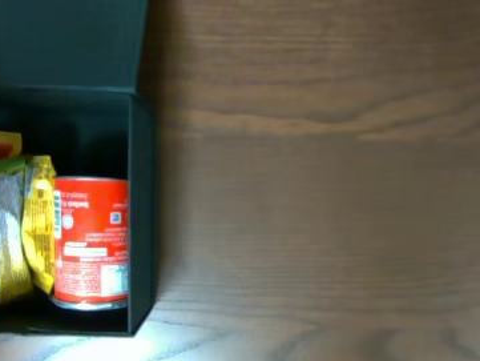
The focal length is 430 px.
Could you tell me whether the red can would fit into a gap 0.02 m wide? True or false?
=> false
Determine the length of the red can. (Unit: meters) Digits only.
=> 0.100
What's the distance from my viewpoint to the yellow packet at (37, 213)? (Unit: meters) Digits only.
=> 0.348
